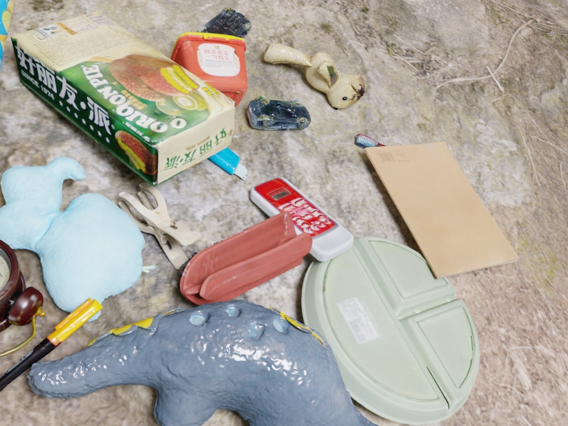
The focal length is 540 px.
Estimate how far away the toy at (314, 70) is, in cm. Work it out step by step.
Opposite edges: (272, 43), (357, 100)
Physical size across the view ≈ 15.1 cm
Apparent size = sqrt((357 - 272)^2 + (100 - 43)^2) = 102 px
Depth = focal length * physical size / apparent size = 540 * 15.1 / 102 = 79.9 cm
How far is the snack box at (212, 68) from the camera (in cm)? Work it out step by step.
Opposite edges: (177, 39), (247, 89)
Physical size across the view ≈ 11.0 cm
Apparent size = sqrt((247 - 177)^2 + (89 - 39)^2) = 86 px
Depth = focal length * physical size / apparent size = 540 * 11.0 / 86 = 69.1 cm
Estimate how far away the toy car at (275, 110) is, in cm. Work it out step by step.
Opposite edges: (247, 112), (310, 118)
Physical size across the view ≈ 8.6 cm
Apparent size = sqrt((310 - 247)^2 + (118 - 112)^2) = 63 px
Depth = focal length * physical size / apparent size = 540 * 8.6 / 63 = 73.7 cm
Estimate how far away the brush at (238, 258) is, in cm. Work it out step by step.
Opposite edges: (182, 295), (307, 234)
Physical size across the view ≈ 14.3 cm
Apparent size = sqrt((307 - 182)^2 + (295 - 234)^2) = 139 px
Depth = focal length * physical size / apparent size = 540 * 14.3 / 139 = 55.6 cm
